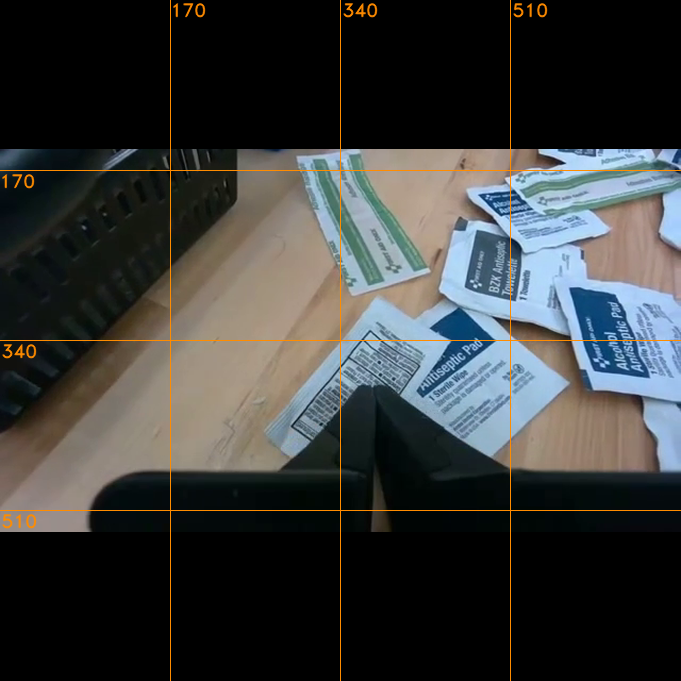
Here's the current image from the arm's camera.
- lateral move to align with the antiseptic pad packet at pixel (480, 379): 3.6cm to the right.
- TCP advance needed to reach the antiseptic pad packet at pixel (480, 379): 0.9cm.
